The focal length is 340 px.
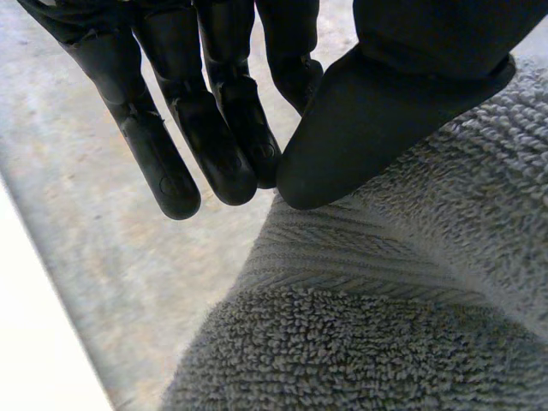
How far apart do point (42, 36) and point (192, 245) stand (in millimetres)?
507

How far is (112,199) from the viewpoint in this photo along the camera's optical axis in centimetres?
64.5

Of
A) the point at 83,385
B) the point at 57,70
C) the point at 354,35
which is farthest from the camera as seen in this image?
the point at 354,35

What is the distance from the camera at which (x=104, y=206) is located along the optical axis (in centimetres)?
64.1

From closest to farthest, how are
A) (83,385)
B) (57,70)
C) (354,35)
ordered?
1. (83,385)
2. (57,70)
3. (354,35)

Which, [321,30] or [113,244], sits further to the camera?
[321,30]

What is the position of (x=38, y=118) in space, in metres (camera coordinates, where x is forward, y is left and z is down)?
(0.642, 0.455, -0.173)

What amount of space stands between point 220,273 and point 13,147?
1.509 feet

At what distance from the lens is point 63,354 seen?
0.587m

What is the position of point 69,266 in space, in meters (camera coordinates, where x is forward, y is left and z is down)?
(0.623, 0.383, 0.109)

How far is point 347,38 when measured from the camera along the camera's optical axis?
0.742 meters

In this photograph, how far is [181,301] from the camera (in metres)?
0.638

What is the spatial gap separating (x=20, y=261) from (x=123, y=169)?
9.49 inches

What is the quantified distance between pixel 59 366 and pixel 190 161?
0.434 m

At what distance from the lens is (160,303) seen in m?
0.633

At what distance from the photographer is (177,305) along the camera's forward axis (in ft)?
2.088

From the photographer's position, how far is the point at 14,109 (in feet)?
2.092

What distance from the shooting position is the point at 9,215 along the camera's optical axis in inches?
23.85

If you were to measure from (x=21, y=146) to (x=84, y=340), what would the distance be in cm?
38.4

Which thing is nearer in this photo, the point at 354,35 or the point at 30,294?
the point at 30,294

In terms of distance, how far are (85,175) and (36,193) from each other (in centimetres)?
9.3

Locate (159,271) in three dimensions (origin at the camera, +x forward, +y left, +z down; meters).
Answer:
(0.640, 0.220, 0.120)
